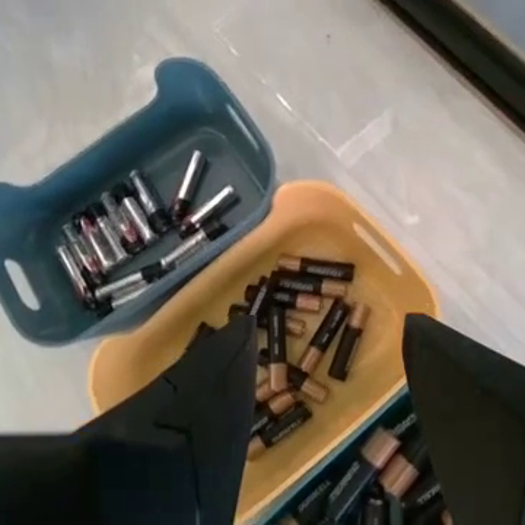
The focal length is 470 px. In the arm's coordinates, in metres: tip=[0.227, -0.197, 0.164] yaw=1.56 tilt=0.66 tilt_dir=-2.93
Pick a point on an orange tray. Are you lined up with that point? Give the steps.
Orange tray: at (369, 263)
Going straight down, the gripper lands at: (353, 376)
Error right in the image ≈ 0.011 m
Error up in the image ≈ 0.059 m
Image right, in the arm's axes = (cos(yaw), sin(yaw)) = (cos(1.56), sin(1.56)) = (0.011, 1.000)
Image up, in the arm's axes = (-sin(yaw), cos(yaw)) = (-1.000, 0.011)
Move = error right × image right + error up × image up = 0.011 × (0.011, 1.000) + 0.059 × (-1.000, 0.011) = (-0.059, 0.012) m
New position = tip + move = (0.227, -0.197) + (-0.059, 0.012) = (0.168, -0.185) m
Length of the move = √((-0.059)² + 0.012²) = 0.060 m
Lined up (within 0.02 m)? 0.060 ≥ 0.02, so no
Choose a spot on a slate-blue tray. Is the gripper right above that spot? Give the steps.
Slate-blue tray: at (137, 124)
Going straight down, the gripper lands at: (353, 376)
Error right in the image ≈ -0.121 m
Error up in the image ≈ 0.144 m
Image right, in the arm's axes = (cos(yaw), sin(yaw)) = (cos(1.56), sin(1.56)) = (0.011, 1.000)
Image up, in the arm's axes = (-sin(yaw), cos(yaw)) = (-1.000, 0.011)
Move = error right × image right + error up × image up = -0.121 × (0.011, 1.000) + 0.144 × (-1.000, 0.011) = (-0.145, -0.119) m
New position = tip + move = (0.227, -0.197) + (-0.145, -0.119) = (0.082, -0.316) m
Length of the move = √((-0.145)² + (-0.119)²) = 0.188 m
Lined up (within 0.02 m)? 0.188 ≥ 0.02, so no
